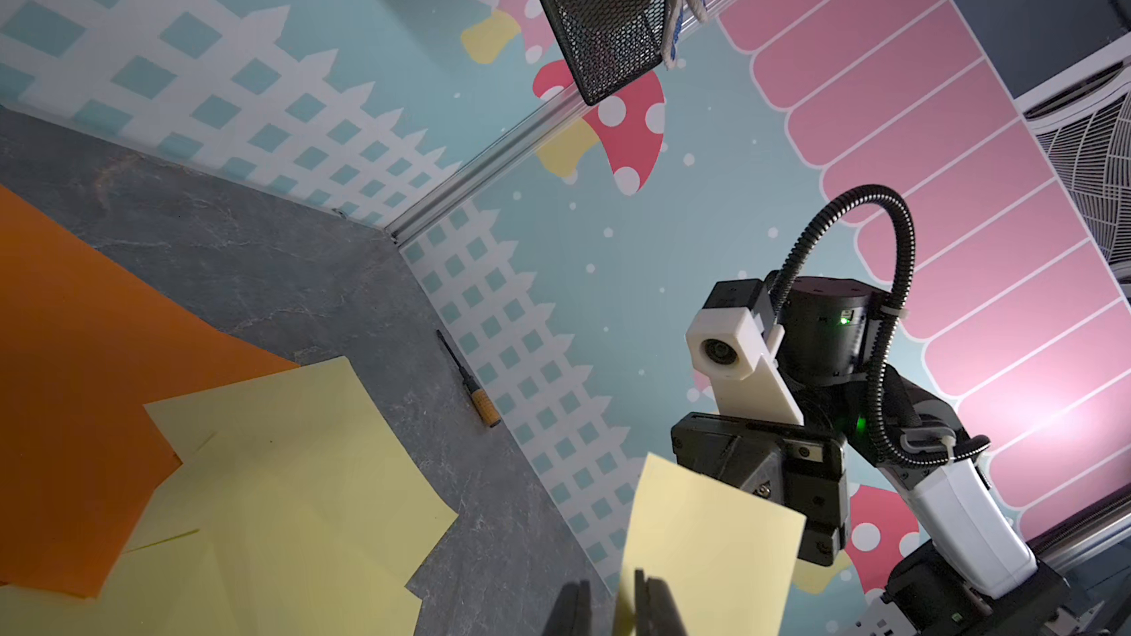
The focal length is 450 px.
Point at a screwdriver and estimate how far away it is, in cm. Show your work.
Position in the image: (476, 392)
Edge pixels: (436, 329), (495, 425)
Size in pixels = sqrt((495 - 436)^2 + (425 - 329)^2) = 113 px
Physical size: about 16.4 cm
Depth = focal length * physical size / size in pixels = 450 * 16.4 / 113 = 65.3 cm
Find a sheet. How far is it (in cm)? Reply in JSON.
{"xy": [78, 345], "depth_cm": 25.1}
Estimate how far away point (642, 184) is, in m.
0.759
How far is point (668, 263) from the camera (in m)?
0.763
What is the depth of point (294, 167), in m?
0.533
